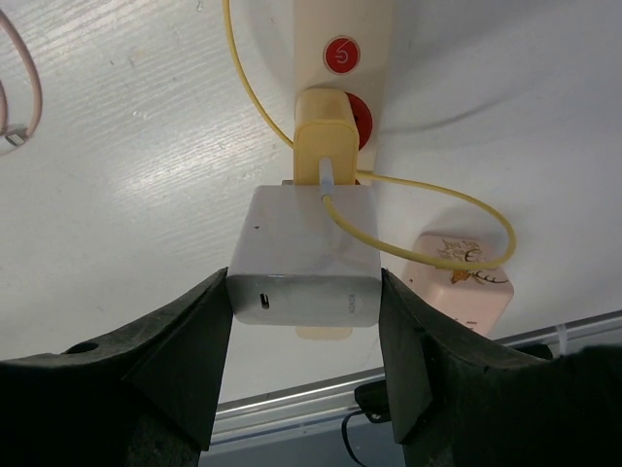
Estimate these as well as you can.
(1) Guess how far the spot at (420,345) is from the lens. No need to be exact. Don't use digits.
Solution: Eighty millimetres
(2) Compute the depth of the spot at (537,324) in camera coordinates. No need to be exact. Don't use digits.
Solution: Three hundred fifty-two millimetres
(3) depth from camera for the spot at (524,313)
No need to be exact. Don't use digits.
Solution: Three hundred forty-two millimetres
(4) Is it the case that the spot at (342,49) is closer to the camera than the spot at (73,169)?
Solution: Yes
